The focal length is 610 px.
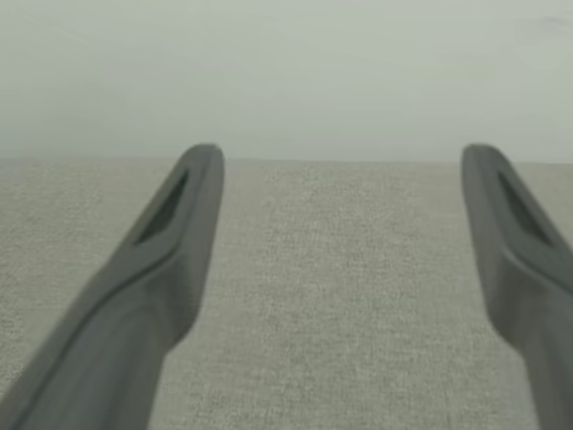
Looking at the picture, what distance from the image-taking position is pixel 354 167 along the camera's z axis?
0.470 meters

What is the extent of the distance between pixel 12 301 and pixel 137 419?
0.311m

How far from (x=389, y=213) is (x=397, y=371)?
5.15 inches

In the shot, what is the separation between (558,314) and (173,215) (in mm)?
56

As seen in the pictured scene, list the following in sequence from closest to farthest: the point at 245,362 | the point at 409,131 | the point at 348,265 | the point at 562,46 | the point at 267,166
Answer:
the point at 245,362, the point at 348,265, the point at 267,166, the point at 562,46, the point at 409,131

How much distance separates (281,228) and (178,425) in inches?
5.73

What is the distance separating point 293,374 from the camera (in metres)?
0.297

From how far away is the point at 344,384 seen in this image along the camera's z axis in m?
0.290

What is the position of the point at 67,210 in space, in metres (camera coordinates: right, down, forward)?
(-0.151, -0.005, 0.435)

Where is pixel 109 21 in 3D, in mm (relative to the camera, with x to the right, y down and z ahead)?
(-177, -193, 596)

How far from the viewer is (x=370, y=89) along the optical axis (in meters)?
0.591

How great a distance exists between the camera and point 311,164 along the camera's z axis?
18.88 inches

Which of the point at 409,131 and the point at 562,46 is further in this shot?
the point at 409,131

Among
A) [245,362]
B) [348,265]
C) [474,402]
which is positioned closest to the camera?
[474,402]

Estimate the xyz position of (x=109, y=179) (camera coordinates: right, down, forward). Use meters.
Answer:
(-0.135, -0.029, 0.475)

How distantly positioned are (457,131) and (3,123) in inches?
19.57

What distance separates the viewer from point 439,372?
291mm

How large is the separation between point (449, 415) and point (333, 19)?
395 millimetres

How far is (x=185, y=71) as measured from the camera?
2.008 feet

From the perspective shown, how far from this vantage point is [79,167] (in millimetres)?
504

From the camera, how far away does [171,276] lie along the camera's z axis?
8.5 centimetres

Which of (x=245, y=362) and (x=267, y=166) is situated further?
(x=267, y=166)
